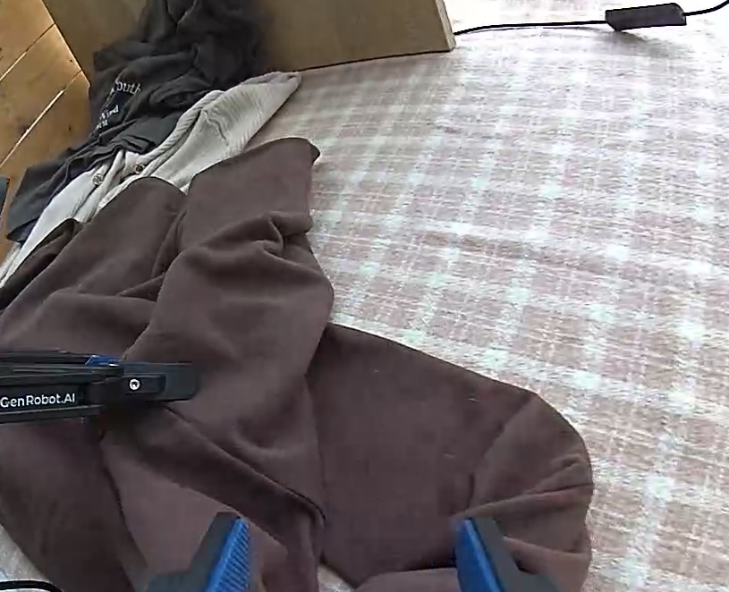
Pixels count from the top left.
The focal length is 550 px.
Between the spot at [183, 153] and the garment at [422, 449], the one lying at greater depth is the spot at [183, 153].
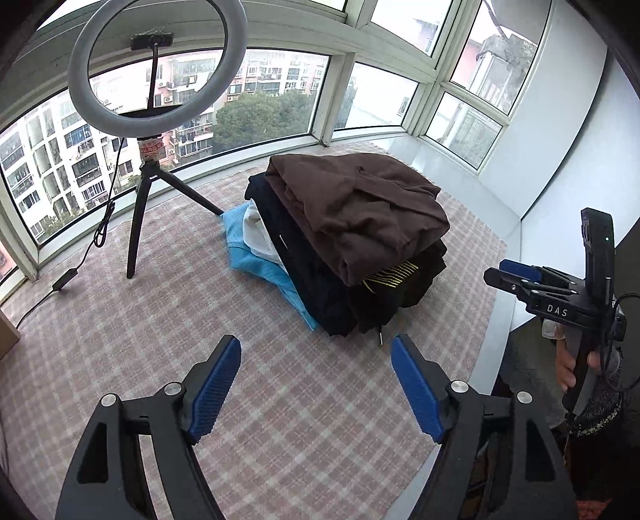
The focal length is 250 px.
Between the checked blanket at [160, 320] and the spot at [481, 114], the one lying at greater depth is the spot at [481, 114].
